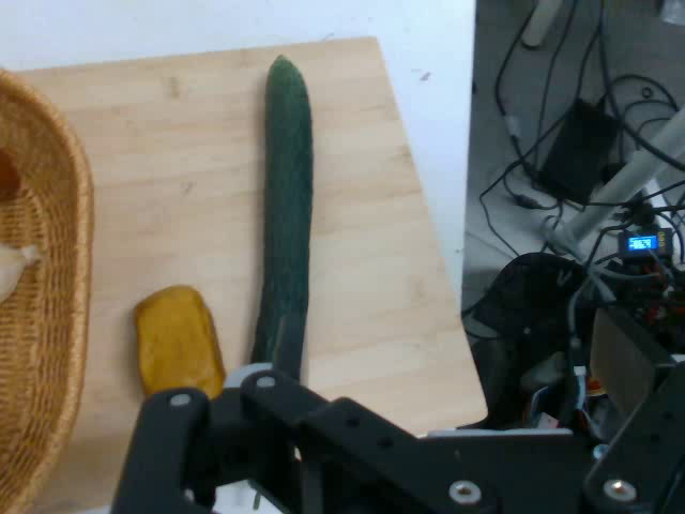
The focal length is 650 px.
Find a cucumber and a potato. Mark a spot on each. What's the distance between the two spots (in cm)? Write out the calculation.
Cucumber: pixel (287, 203), depth ≈ 49.1 cm
Potato: pixel (177, 343), depth ≈ 42.5 cm
Gap in the image plane ≈ 11.7 cm
Depth gap = 49.1 - 42.5 = 6.6 cm
Total distance = √(gap in the image plane² + depth gap²) = √(11.7² + 6.6²) = 13.4 cm
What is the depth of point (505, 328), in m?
1.009
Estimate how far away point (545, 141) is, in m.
1.325
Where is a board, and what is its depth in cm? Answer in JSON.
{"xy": [364, 268], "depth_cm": 51.0}
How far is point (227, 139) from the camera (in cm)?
53.3
